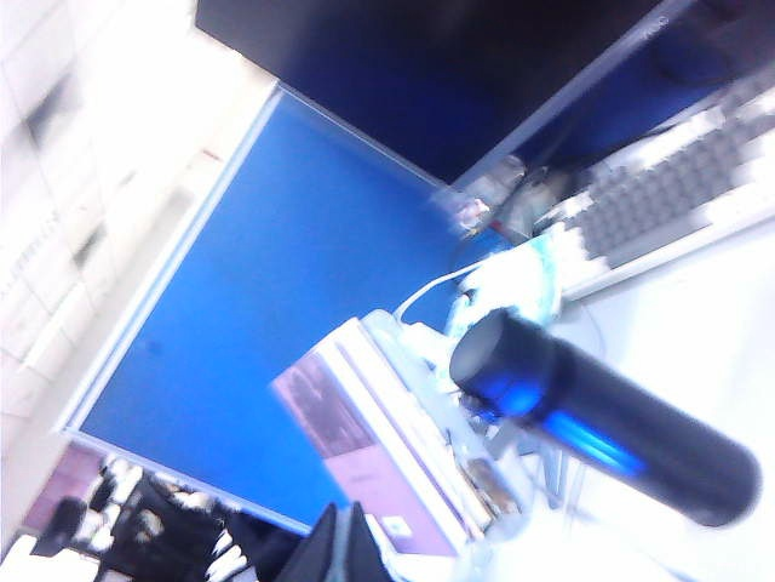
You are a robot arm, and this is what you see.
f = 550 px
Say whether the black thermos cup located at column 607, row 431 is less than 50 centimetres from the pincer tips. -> Yep.
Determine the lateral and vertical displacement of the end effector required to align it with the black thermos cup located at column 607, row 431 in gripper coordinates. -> 13.9 centimetres right and 17.7 centimetres down.
